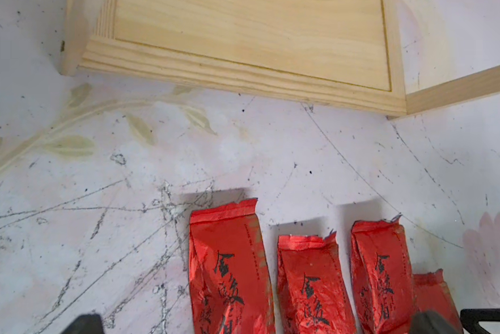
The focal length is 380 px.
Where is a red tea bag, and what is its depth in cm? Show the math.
Position in the image: (228, 265)
Edge pixels: (191, 302), (270, 288)
Size in the image = √((270 − 191)² + (302 − 288)²) = 80 px
True size ≈ 5.3 cm
Distance from the camera = focal length × true size / size in the image = 380 × 5.3 / 80 = 25.2 cm
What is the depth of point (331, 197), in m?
0.333
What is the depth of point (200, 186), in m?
0.272
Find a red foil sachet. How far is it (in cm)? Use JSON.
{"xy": [383, 287], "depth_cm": 31.3}
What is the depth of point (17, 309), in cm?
20.4
